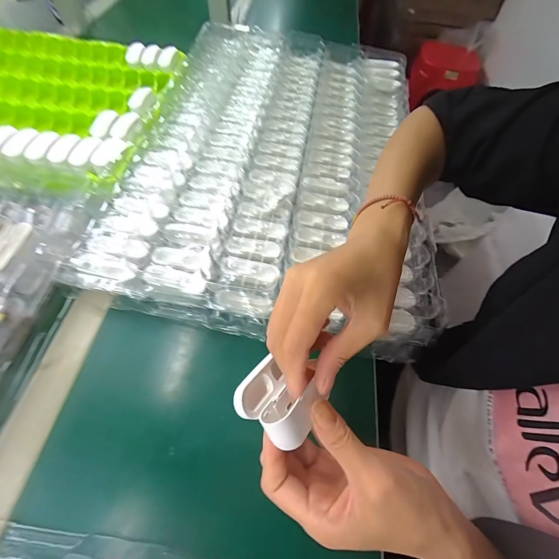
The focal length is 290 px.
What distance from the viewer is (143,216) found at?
1.148 ft

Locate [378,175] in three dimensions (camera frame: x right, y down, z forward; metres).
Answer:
(0.106, -0.111, 0.312)

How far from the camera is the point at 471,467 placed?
29.3 cm

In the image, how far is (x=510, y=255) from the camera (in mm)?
867

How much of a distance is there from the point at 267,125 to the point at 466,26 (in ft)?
5.831

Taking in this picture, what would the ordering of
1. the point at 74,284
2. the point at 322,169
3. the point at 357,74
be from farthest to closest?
1. the point at 357,74
2. the point at 322,169
3. the point at 74,284

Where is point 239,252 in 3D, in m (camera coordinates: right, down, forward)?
(-0.046, -0.032, 0.339)

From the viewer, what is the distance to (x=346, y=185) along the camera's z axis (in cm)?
38.7

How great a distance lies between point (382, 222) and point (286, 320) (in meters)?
0.107

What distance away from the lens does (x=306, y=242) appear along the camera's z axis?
35.6 centimetres

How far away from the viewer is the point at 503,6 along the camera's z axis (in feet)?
4.113

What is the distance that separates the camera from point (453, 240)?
1064mm

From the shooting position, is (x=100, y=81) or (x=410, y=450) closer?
(x=410, y=450)

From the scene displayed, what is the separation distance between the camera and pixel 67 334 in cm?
31.0

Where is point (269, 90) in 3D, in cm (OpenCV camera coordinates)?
(-1.8, -32.5, 50.3)

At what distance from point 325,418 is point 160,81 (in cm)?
66.5

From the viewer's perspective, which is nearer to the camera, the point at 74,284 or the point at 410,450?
the point at 74,284

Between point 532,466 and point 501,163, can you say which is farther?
point 501,163

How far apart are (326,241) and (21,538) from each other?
37.8cm

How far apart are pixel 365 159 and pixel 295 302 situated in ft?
1.119

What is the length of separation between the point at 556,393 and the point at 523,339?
0.044 meters

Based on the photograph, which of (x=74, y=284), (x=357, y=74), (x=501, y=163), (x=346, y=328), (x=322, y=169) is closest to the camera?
(x=346, y=328)

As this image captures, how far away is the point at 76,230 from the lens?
36.6 cm
